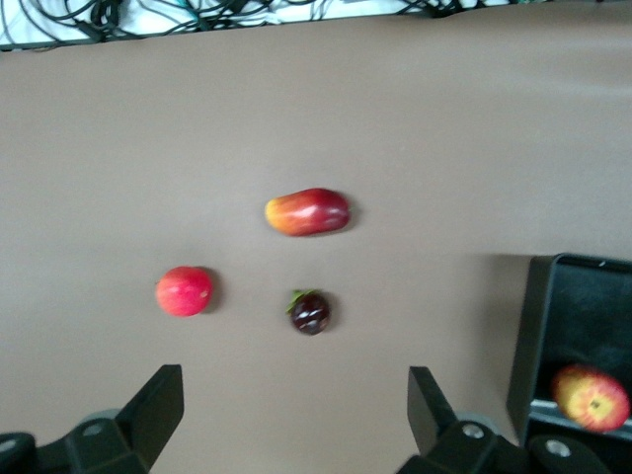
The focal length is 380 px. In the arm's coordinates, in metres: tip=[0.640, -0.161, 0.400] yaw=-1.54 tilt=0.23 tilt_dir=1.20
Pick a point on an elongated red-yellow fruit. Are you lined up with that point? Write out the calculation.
Elongated red-yellow fruit: at (312, 211)
Where the gripper would land: (371, 283)
Gap right in the image ≈ -0.071 m
Gap up in the image ≈ 0.102 m
Image right, in the arm's axes = (cos(yaw), sin(yaw)) = (cos(-1.54), sin(-1.54)) = (0.031, -1.000)
Image up, in the arm's axes = (-sin(yaw), cos(yaw)) = (1.000, 0.031)
Move = gap right × image right + gap up × image up = -0.071 × (0.031, -1.000) + 0.102 × (1.000, 0.031) = (0.100, 0.074) m
Goal = tip + move = (0.640, -0.161) + (0.100, 0.074) = (0.740, -0.087) m
Distance to move = √(0.100² + 0.074²) = 0.124 m
Lined up (within 0.02 m)? 0.124 ≥ 0.02, so no
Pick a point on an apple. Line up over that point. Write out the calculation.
Apple: at (591, 397)
Where the gripper would land: (371, 283)
Gap right in the image ≈ 0.258 m
Gap up in the image ≈ -0.124 m
Image right, in the arm's axes = (cos(yaw), sin(yaw)) = (cos(-1.54), sin(-1.54)) = (0.031, -1.000)
Image up, in the arm's axes = (-sin(yaw), cos(yaw)) = (1.000, 0.031)
Move = gap right × image right + gap up × image up = 0.258 × (0.031, -1.000) + (-0.124) × (1.000, 0.031) = (-0.116, -0.262) m
Goal = tip + move = (0.640, -0.161) + (-0.116, -0.262) = (0.524, -0.423) m
Distance to move = √((-0.116)² + (-0.262)²) = 0.287 m
Lined up before moving (within 0.02 m)? 0.287 ≥ 0.02, so no
